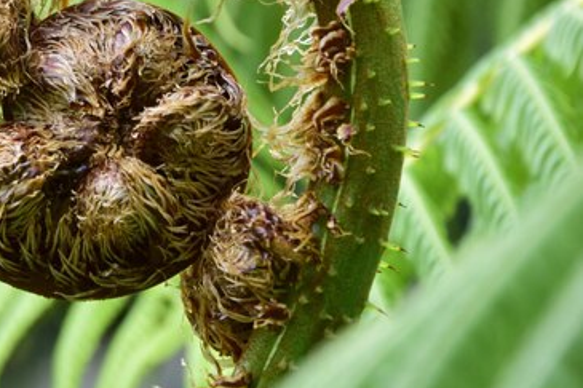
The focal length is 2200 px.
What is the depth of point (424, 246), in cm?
56.6
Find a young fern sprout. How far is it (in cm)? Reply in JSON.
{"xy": [152, 93], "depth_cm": 42.3}
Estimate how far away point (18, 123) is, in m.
0.422
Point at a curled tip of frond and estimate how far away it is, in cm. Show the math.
Pixel: (248, 270)
Edges: (205, 342), (305, 195)
Span in pixels = √((305 - 205)² + (342 - 195)²) = 178 px
Actual span ≈ 3.2 cm
Depth = focal length · actual span / span in pixels = 2200 · 3.2 / 178 = 39.6 cm
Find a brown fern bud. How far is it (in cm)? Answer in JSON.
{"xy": [96, 155], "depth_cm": 42.0}
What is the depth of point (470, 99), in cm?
59.5
